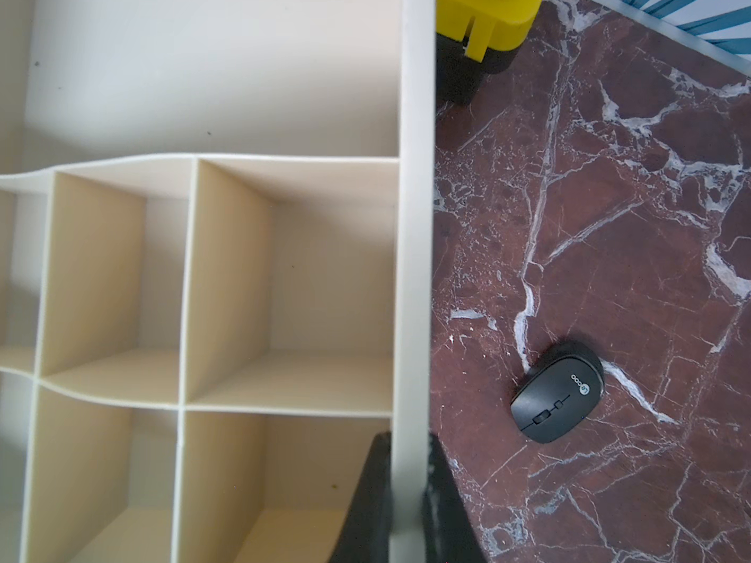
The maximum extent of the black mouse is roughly 10 cm.
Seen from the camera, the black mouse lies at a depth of 34 cm.
